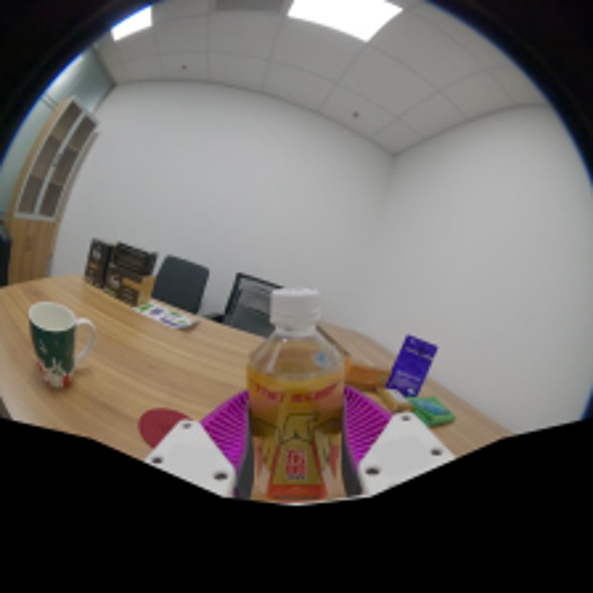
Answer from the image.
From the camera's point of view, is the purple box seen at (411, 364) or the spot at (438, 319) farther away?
the spot at (438, 319)
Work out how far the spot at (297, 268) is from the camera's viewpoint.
2.02 m
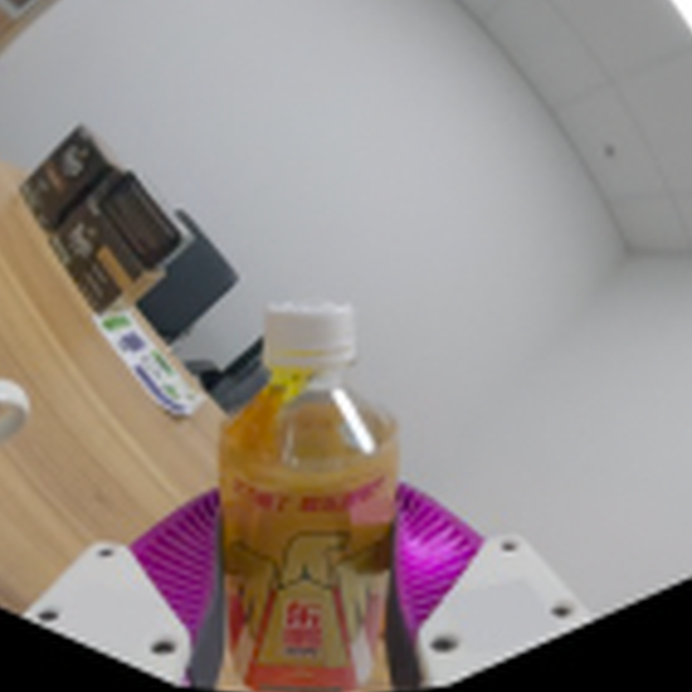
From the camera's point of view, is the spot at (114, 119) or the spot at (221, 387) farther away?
the spot at (114, 119)
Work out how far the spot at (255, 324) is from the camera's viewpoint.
1.87 m
